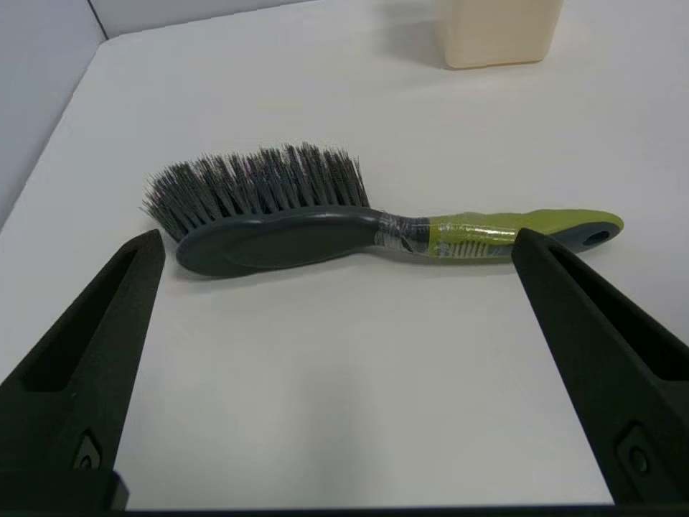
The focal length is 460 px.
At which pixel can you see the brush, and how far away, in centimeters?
(345, 223), 28.3 centimeters

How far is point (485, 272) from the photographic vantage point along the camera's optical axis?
0.291 m

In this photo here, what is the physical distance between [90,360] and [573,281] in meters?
0.094

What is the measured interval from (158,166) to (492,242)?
11.24 inches

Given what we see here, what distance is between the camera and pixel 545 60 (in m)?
0.431

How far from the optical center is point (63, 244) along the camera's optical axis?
34.7cm

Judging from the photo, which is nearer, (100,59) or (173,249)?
(173,249)

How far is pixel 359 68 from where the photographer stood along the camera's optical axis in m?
0.461

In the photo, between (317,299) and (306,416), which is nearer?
(306,416)

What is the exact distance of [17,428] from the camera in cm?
6.3

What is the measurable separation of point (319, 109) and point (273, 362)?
25.3 cm

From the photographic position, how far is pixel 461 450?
22.5 cm

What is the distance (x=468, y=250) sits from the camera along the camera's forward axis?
0.282 metres

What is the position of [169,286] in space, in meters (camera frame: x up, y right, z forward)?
(-0.019, -0.121, 0.309)

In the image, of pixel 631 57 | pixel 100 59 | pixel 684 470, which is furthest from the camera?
pixel 100 59

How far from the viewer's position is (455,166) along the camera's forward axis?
0.355 m

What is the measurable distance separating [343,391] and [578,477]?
0.378ft

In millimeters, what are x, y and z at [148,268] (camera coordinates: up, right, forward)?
(-2, -46, 107)

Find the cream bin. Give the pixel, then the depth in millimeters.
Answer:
(497, 32), 406 millimeters
